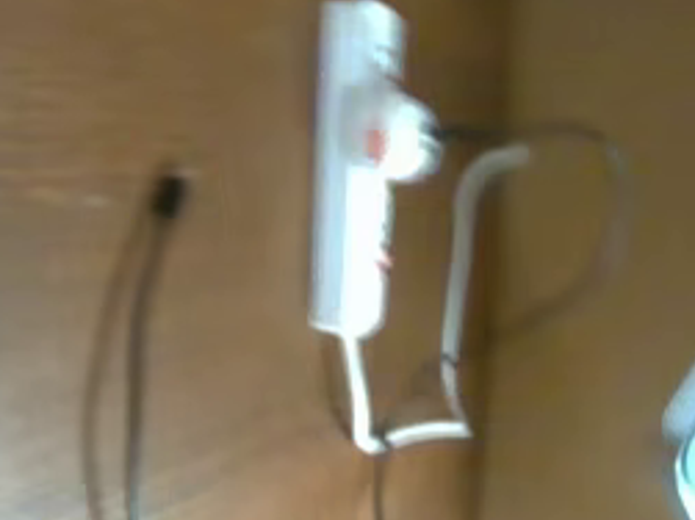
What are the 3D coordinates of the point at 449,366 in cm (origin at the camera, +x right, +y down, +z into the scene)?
(9.2, 9.7, 82.0)

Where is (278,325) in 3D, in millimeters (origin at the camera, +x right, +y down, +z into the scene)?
(-41, 38, 524)

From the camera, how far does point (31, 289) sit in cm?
34.2

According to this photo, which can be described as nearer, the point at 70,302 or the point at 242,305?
the point at 70,302

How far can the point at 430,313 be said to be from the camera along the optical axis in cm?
75.9

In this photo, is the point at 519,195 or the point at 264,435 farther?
the point at 519,195

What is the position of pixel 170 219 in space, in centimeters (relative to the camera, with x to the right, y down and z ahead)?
(-8.3, -1.9, 41.7)

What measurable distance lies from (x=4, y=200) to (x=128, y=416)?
0.410 feet

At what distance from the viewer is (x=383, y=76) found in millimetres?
552

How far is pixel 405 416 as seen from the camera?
728mm

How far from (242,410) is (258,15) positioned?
0.698 ft

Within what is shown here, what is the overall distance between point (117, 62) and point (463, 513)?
2.195 ft

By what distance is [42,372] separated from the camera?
0.35 meters

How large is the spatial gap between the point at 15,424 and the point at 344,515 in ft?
1.13

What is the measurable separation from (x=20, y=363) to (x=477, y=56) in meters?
0.57

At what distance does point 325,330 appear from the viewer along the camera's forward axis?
579 mm

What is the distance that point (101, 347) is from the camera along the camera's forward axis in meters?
0.38

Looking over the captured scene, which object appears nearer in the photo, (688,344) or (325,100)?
(325,100)

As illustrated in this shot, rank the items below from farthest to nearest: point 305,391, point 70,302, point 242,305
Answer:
point 305,391, point 242,305, point 70,302

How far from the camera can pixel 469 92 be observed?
31.20 inches

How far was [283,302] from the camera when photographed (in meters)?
0.53

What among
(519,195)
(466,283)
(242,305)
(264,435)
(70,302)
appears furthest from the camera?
(519,195)

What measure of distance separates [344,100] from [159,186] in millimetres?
168
